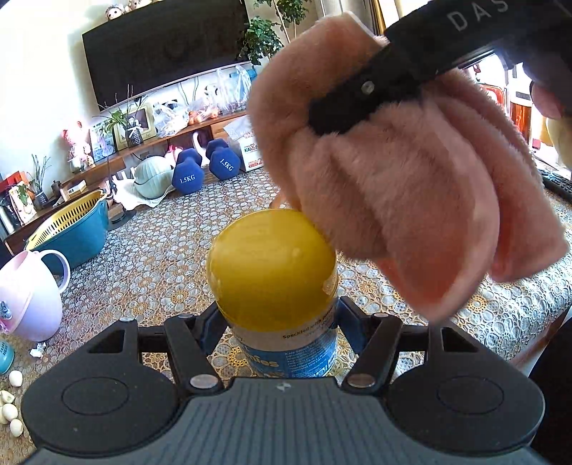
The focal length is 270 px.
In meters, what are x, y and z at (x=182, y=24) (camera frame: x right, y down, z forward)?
(-0.687, -1.453, 1.290)

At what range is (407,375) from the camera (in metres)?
0.058

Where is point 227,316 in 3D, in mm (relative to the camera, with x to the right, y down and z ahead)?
(-24, 33, 110)

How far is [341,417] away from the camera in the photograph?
1.88 inches

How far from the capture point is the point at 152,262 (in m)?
0.322

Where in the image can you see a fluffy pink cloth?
(411, 200)

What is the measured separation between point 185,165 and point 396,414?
510mm

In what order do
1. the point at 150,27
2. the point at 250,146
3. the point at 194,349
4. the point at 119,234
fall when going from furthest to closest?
1. the point at 150,27
2. the point at 250,146
3. the point at 119,234
4. the point at 194,349

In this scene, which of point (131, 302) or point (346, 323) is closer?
point (346, 323)

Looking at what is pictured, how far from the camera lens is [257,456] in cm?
3.8

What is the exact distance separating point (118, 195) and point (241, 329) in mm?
461

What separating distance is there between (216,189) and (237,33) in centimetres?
162.5

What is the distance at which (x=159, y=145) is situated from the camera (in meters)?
1.622

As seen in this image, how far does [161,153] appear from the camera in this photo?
1680 mm

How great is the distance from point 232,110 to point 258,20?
26.46 inches

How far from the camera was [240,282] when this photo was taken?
0.098 meters

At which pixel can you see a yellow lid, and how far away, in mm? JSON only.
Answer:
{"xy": [272, 268], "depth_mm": 97}

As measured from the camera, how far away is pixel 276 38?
4.614ft

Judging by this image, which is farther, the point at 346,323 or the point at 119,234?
the point at 119,234
